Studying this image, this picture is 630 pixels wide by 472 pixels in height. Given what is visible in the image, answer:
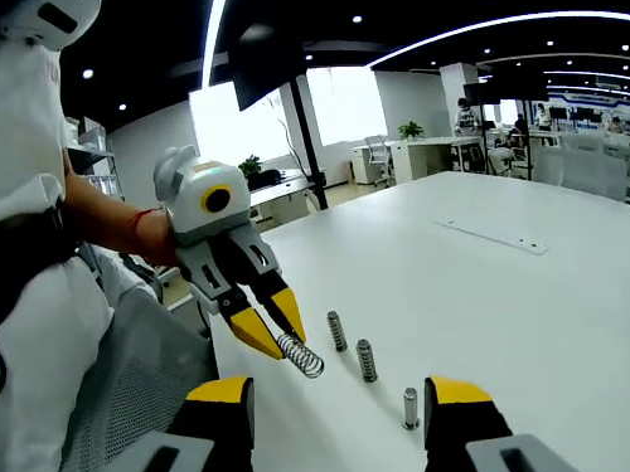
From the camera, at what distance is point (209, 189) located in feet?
0.660

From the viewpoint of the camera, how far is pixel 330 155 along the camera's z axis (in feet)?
17.077

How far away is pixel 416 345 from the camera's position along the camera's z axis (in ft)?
0.962

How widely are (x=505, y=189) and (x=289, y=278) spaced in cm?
80.8

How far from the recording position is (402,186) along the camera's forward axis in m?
1.088

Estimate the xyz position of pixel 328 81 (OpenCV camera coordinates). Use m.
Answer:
(0.197, -3.182, 4.798)

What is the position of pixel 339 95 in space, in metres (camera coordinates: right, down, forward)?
(0.440, -2.915, 4.928)

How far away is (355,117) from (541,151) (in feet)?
15.944

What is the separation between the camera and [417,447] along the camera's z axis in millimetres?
169

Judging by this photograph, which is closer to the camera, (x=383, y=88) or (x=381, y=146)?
(x=381, y=146)

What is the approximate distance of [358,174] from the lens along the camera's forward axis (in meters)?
5.135

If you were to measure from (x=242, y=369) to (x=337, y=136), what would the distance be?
531.3cm

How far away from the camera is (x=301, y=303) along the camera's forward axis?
45.1 centimetres

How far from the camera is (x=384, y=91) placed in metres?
5.197

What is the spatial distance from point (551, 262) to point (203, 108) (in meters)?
5.010

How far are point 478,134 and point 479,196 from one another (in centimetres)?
372.0

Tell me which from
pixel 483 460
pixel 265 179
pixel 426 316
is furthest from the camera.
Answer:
pixel 265 179

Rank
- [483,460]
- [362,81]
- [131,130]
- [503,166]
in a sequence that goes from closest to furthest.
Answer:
[483,460]
[503,166]
[131,130]
[362,81]

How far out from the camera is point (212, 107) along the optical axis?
409.9cm

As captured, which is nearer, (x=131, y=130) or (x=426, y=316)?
(x=426, y=316)

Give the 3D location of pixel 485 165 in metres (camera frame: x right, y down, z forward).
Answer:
(2.506, -1.117, 3.296)

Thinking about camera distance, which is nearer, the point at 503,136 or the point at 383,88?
the point at 503,136

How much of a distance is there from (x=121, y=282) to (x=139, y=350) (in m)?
0.738
